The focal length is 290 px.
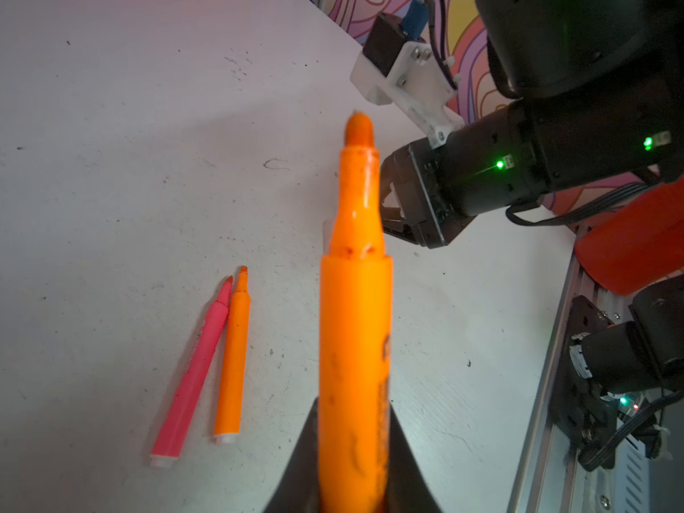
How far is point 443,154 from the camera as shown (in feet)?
0.617

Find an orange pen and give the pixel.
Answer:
(355,311)

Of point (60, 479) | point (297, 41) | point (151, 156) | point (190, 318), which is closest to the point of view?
point (60, 479)

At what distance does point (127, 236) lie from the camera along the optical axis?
0.239m

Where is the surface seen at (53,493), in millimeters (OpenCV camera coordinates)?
(-155, 119, 161)

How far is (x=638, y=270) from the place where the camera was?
1.319 ft

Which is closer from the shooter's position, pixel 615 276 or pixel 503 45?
pixel 503 45

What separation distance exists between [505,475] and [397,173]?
0.846ft

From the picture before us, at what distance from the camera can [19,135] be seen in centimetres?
25.2

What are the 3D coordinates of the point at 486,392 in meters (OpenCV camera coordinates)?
(0.142, 0.124, 0.280)

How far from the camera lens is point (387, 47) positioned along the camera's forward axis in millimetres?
190

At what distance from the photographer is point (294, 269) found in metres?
0.276

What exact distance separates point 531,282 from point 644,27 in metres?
0.339

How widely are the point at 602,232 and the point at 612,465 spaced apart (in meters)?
0.312

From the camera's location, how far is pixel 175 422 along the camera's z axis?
0.183m

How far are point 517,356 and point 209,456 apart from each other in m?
0.308

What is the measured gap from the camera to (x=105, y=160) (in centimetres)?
26.7

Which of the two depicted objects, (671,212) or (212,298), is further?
(671,212)
